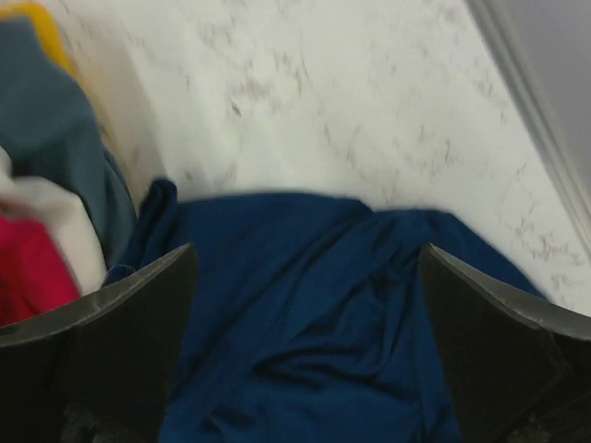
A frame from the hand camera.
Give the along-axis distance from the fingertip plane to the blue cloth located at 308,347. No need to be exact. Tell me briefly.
Something like 44 mm.
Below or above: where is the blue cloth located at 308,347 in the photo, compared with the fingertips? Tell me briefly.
In the photo, the blue cloth located at 308,347 is below the fingertips.
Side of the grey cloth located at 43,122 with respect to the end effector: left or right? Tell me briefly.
Hmm, left.
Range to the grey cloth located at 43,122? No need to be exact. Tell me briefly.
Approximately 264 mm.
